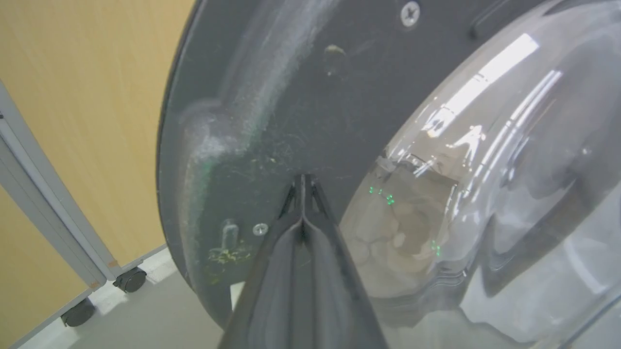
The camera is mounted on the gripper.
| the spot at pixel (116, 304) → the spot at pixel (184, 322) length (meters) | 0.186 |
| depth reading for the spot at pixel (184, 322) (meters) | 0.562 |
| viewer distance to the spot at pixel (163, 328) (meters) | 0.545 |
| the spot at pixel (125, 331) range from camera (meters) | 0.531 |
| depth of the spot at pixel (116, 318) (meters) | 0.552 |
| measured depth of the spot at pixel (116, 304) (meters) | 0.574 |
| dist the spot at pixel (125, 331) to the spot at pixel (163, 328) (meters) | 0.086 |
